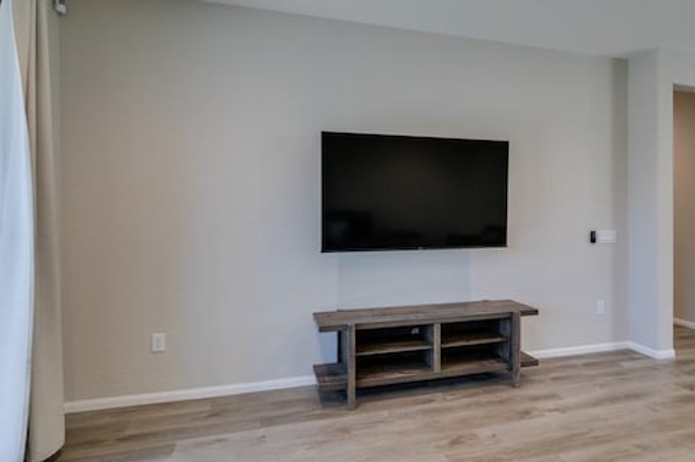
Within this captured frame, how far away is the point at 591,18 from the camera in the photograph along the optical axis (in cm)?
294

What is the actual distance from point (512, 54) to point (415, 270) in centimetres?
197

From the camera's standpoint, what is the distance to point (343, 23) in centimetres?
322

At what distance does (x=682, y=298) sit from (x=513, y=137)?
302 cm

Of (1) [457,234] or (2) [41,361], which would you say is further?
(1) [457,234]

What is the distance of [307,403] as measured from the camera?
9.87 ft

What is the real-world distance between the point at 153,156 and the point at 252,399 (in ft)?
5.69

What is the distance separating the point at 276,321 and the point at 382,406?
93 cm

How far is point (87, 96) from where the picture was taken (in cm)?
292

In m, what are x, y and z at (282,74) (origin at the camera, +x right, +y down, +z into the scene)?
(-0.45, -1.11, 3.16)

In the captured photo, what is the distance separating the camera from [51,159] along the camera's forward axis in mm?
2380

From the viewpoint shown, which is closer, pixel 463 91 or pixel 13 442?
pixel 13 442

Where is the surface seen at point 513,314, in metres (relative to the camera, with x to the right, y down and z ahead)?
(1.21, 0.60, 3.13)

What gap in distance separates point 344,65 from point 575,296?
9.05 ft

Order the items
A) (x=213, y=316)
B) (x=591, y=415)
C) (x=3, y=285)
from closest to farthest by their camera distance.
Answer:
(x=3, y=285) → (x=591, y=415) → (x=213, y=316)

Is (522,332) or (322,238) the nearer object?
(322,238)

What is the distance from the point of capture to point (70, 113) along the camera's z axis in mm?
2911

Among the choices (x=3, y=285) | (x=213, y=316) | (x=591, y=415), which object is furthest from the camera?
(x=213, y=316)

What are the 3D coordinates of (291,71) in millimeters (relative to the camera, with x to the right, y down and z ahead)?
(-388, -1137, 3168)

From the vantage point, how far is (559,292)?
370 cm

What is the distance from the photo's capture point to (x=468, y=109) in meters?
3.45

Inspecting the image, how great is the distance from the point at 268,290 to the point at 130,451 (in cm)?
117

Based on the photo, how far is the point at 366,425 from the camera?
8.83 feet
